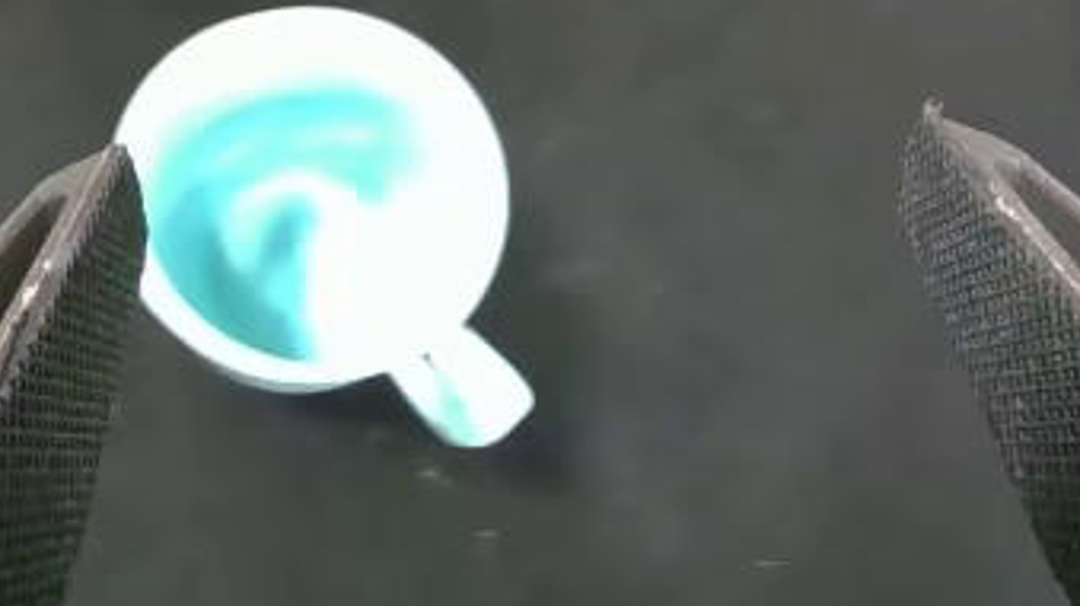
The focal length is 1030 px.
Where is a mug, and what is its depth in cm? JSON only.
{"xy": [316, 237], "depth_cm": 29.9}
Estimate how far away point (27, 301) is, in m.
0.093
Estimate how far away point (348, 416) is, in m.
0.290
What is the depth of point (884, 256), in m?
0.333
